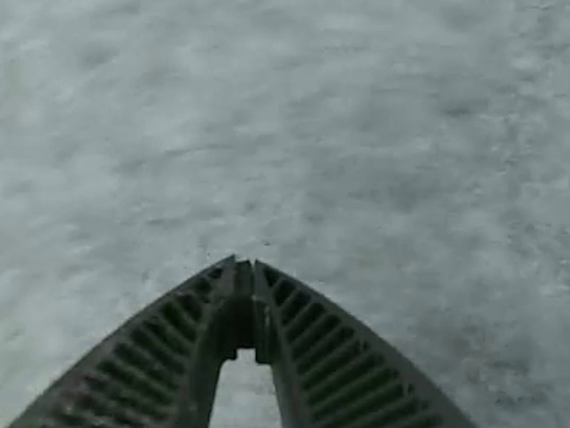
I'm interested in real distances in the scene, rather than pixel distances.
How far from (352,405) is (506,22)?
14.3 centimetres

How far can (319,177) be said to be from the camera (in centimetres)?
18.4

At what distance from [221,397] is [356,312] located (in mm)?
42

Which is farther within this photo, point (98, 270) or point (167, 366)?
point (98, 270)

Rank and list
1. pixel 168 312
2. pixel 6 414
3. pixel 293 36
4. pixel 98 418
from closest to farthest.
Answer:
1. pixel 98 418
2. pixel 168 312
3. pixel 6 414
4. pixel 293 36

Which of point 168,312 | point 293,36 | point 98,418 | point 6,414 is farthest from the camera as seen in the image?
point 293,36

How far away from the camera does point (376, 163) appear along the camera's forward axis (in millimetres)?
185

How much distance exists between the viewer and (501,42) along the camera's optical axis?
0.19m

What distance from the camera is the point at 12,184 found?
0.18 m

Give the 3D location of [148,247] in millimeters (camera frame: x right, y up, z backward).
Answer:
(-38, -9, -180)

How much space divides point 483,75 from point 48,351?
0.14 m

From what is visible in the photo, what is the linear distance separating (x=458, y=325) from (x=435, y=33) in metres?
0.09

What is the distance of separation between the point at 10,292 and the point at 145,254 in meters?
0.04

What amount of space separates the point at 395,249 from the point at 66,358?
0.303ft

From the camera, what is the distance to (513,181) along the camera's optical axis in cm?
18.3

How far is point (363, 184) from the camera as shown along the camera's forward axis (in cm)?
18.4

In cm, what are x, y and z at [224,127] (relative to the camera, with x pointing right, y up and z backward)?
(-1.7, 2.5, -18.7)

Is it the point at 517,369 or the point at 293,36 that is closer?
the point at 517,369

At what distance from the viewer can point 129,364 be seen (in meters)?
0.10

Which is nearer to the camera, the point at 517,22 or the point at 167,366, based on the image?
the point at 167,366

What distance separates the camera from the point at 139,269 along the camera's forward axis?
17.9 cm

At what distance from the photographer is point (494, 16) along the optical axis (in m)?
0.19

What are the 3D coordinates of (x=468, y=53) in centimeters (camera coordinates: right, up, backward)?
(5.5, 4.8, -19.2)
